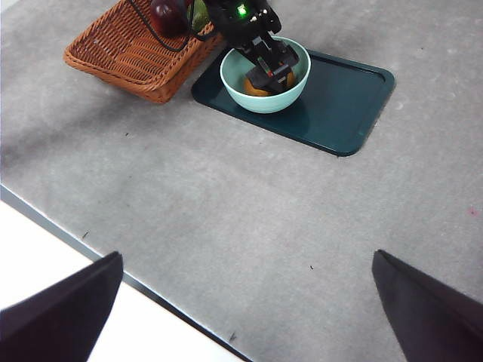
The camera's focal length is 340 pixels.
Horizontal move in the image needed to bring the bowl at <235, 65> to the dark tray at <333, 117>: right.
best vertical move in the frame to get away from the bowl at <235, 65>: down
